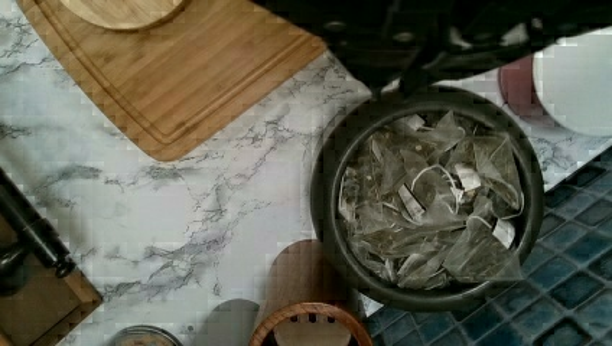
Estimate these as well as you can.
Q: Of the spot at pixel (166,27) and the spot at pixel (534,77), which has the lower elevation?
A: the spot at pixel (166,27)
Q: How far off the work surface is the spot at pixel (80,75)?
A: 1.8 cm
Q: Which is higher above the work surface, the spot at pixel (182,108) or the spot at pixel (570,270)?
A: the spot at pixel (570,270)
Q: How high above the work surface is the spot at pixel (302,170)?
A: 0.0 cm
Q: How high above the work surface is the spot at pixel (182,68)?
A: 1.9 cm
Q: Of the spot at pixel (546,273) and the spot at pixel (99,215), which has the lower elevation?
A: the spot at pixel (99,215)
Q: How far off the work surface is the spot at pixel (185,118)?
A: 1.9 cm
